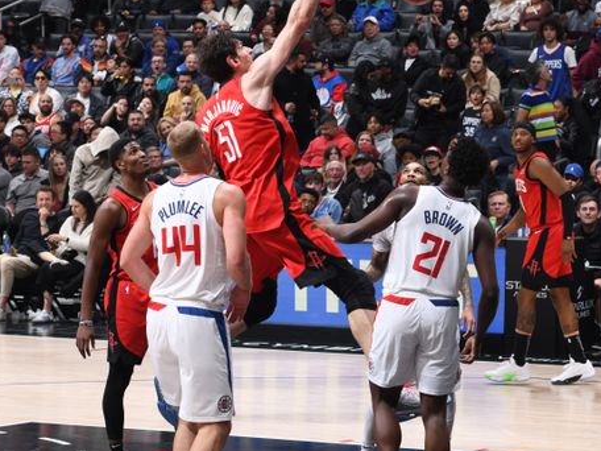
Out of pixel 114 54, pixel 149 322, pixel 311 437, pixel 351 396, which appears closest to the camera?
pixel 149 322

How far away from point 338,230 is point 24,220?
31.7 ft

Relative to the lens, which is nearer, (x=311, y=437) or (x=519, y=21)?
(x=311, y=437)

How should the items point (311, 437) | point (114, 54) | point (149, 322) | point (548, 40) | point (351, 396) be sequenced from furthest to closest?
point (114, 54) > point (548, 40) > point (351, 396) > point (311, 437) > point (149, 322)

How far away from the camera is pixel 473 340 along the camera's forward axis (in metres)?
8.11

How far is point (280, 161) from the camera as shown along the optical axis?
893cm

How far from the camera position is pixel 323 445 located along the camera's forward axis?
10063mm

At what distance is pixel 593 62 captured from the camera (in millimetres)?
17532

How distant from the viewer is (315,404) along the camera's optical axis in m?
11.9

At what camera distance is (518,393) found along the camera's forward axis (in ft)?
40.5

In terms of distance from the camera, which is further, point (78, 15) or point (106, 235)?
point (78, 15)

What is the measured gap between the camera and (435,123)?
17.6 m

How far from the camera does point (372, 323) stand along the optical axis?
29.6 ft

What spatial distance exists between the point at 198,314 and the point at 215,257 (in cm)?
25

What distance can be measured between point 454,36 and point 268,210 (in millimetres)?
9502

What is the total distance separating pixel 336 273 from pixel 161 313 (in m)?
1.99

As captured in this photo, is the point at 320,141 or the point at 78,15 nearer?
the point at 320,141

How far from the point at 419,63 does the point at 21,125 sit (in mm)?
4745

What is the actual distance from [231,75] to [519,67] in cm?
1032

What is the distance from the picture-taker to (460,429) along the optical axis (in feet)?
34.9

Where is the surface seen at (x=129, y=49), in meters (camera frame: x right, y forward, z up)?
(-2.18, 21.44, 2.25)

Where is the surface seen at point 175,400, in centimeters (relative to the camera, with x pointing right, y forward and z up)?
(-54, 730, -76)

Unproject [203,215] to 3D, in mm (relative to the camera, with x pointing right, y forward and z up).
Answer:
(-414, 7150, 42)
